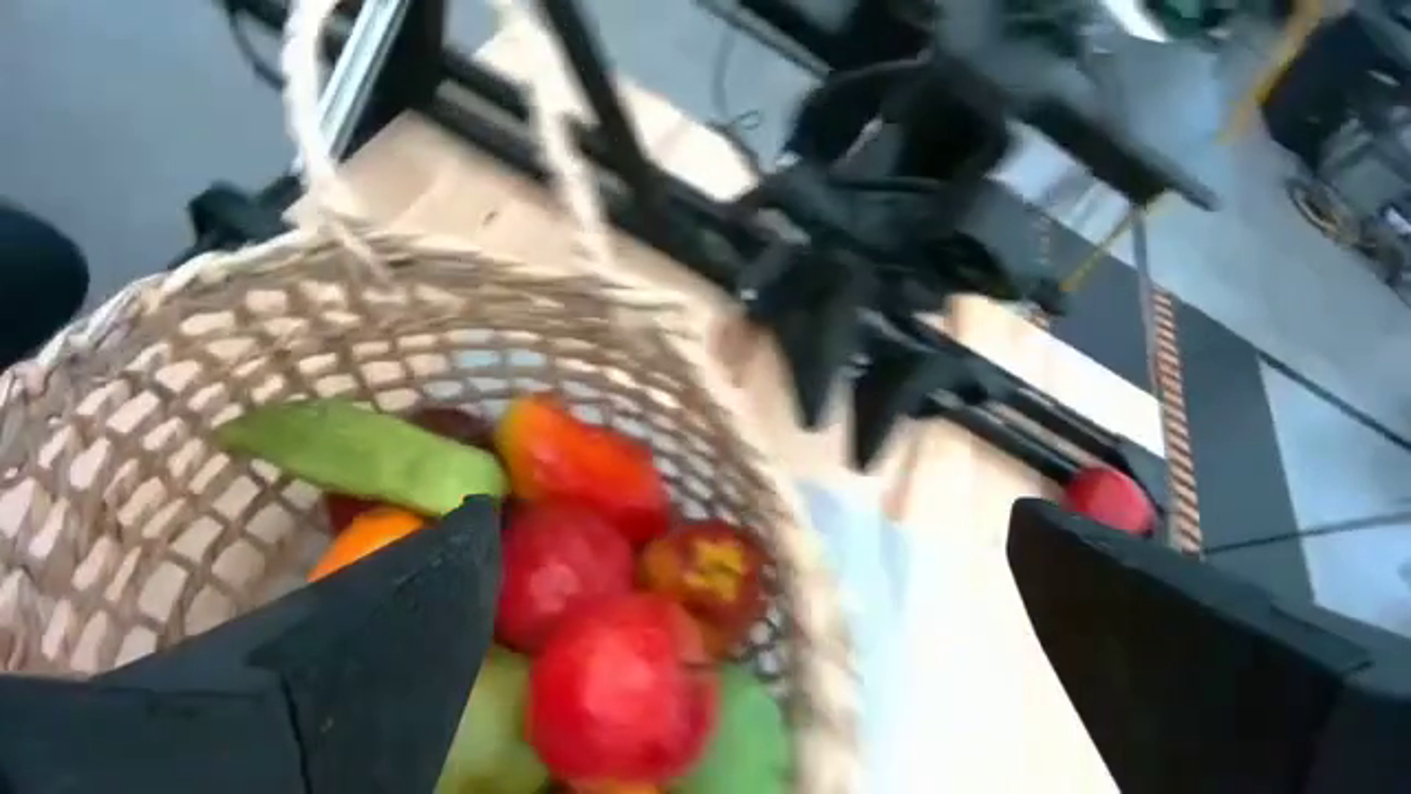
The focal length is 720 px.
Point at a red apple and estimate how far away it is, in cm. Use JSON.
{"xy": [625, 684], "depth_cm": 28.1}
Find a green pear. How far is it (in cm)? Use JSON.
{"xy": [492, 762], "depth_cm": 28.8}
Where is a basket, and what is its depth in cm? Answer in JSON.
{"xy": [159, 532], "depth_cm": 29.1}
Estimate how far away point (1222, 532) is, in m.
2.070
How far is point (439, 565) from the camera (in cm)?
8.3
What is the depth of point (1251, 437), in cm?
239.6
